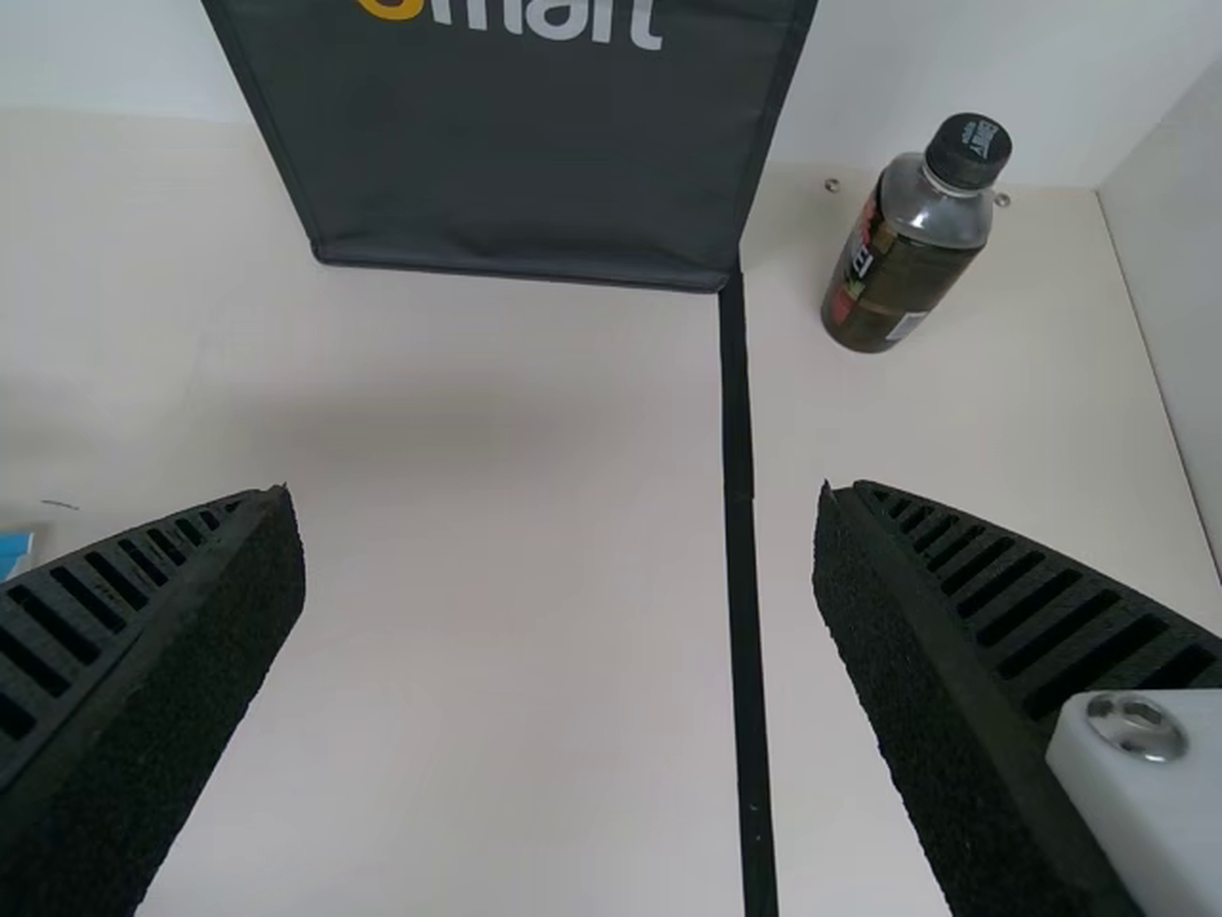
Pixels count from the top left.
Scanned at equal distance, which of the black cap located at [969, 151] or the bottle located at [927, 218] would fill more pixels of a time-of-flight sensor's image?
The bottle
If someone wrote a minus sign in front of their answer for the length of the bottle located at [927, 218] minus the length of the black cap located at [969, 151], did they err?
Yes
Scanning this photo from top to bottom, which of the black cap located at [969, 151] or the black strip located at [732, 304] do you reach last?
The black strip
Poking the black cap located at [969, 151] so it moves away from the image's vertical centre line: left or right side?
Left
In a frame centered on the bottle located at [927, 218] with image x pointing right, is the x coordinate of the black strip positive or negative?
Negative
The arm sets a ruler down so it separates the black strip from the bottle located at [927, 218]. Which side of the ruler is the bottle located at [927, 218] on in the image, right or left?
Right
